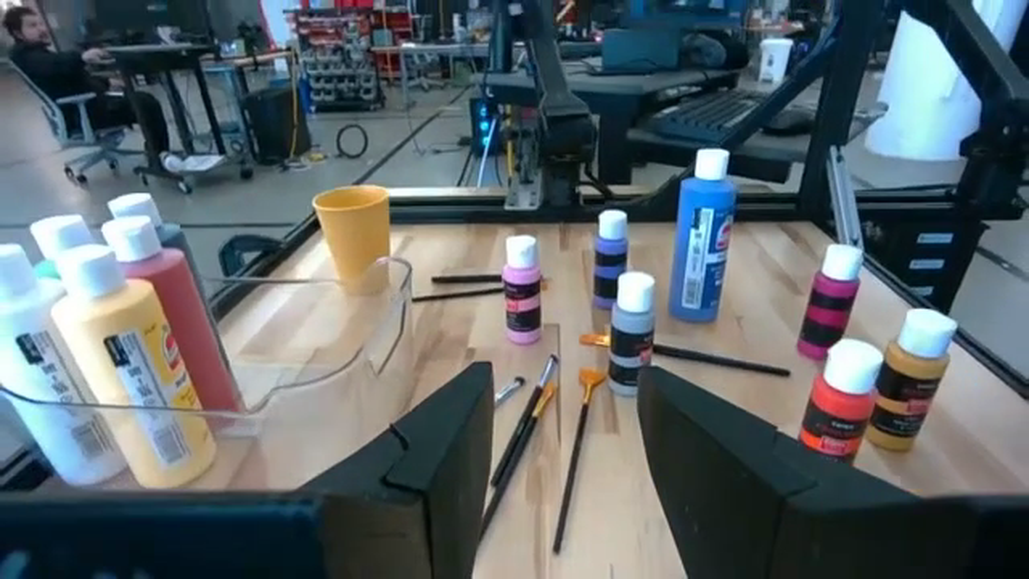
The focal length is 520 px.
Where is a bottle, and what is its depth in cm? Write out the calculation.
Location: (705, 192)
Opposite edges: (692, 321), (713, 149)
Apparent span = sqrt((713 - 692)^2 + (321 - 149)^2) = 173 px
Physical span ≈ 16.2 cm
Distance from the camera = focal length * physical span / apparent span = 520 * 16.2 / 173 = 48.7 cm
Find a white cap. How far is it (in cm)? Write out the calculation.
Location: (926, 332)
Opposite edges: (916, 356), (935, 312)
Apparent span = sqrt((935 - 916)^2 + (356 - 312)^2) = 48 px
Physical span ≈ 3.0 cm
Distance from the camera = focal length * physical span / apparent span = 520 * 3.0 / 48 = 32.5 cm
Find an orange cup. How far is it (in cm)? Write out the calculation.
Location: (351, 208)
Opposite edges: (324, 239), (387, 238)
Apparent span = sqrt((387 - 324)^2 + (239 - 238)^2) = 63 px
Physical span ≈ 6.6 cm
Distance from the camera = focal length * physical span / apparent span = 520 * 6.6 / 63 = 54.5 cm
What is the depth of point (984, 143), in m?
0.670
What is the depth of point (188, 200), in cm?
296.4
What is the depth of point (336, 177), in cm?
311.6
